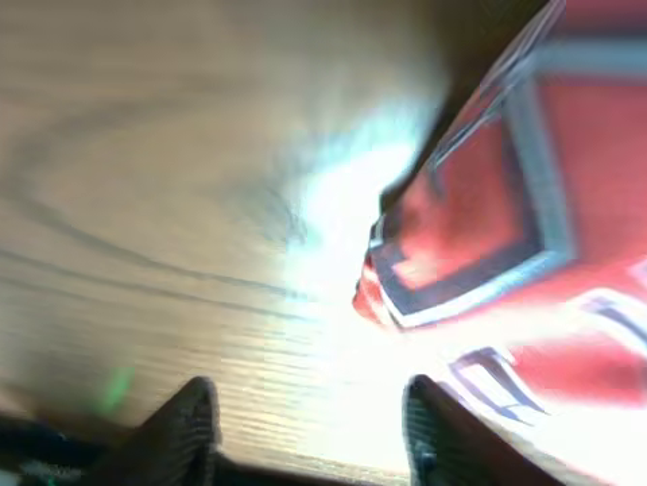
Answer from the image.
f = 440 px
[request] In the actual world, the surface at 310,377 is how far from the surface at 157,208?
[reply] About 10 centimetres
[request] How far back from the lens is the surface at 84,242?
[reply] About 19 centimetres
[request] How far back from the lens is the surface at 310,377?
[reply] About 20 centimetres
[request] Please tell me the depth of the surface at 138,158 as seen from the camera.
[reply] About 16 centimetres
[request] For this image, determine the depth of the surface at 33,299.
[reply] About 21 centimetres
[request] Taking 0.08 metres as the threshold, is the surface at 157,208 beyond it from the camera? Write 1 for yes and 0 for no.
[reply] 1
